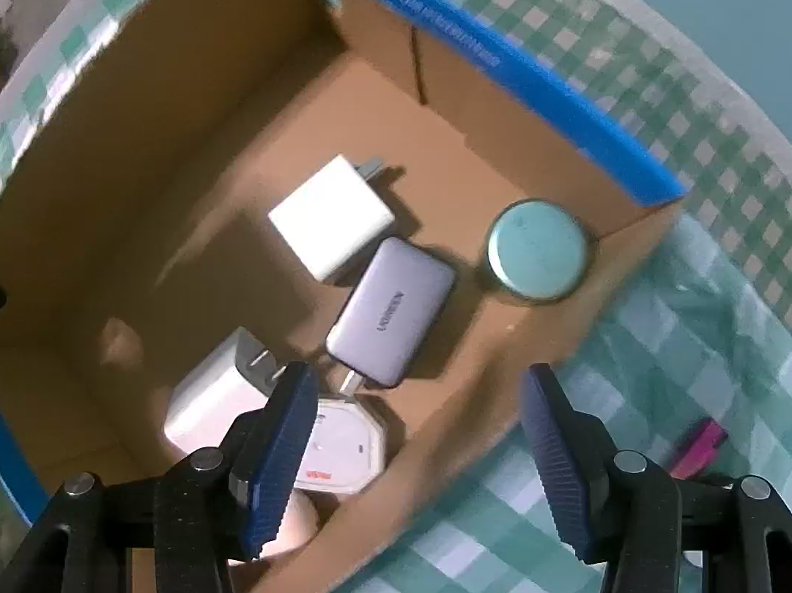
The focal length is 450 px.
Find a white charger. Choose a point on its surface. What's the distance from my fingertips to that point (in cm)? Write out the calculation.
Where the fingertips would meet: at (421, 385), depth ~ 12.9 cm
White charger: at (332, 217), depth ~ 22.4 cm
Ahead = object depth - fingertip depth = 22.4 - 12.9 = 9.5 cm
Right of the fingertips ~ -4.4 cm
Down from the fingertips ~ -5.8 cm
Straight-line distance = sqrt(ahead**2 + right**2 + down**2) = sqrt(9.5**2 + (-4.4)**2 + (-5.8)**2) = 12.0 cm
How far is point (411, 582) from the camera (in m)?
0.224
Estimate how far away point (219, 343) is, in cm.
24.6
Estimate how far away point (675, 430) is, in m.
0.227
